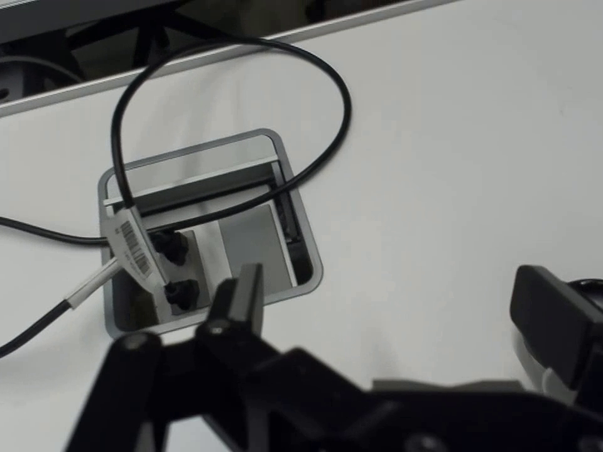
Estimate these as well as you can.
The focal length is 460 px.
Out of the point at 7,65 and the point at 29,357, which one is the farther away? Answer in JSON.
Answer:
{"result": "point at 7,65"}
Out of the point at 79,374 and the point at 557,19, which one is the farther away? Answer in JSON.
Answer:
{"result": "point at 557,19"}
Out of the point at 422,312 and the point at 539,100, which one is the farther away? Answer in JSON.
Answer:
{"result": "point at 539,100"}
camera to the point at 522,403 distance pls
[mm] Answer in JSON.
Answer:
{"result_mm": 93}
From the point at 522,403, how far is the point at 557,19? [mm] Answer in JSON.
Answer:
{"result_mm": 468}
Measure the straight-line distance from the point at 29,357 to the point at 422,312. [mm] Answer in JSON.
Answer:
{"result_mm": 279}
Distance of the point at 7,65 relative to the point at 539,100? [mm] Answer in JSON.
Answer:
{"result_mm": 596}
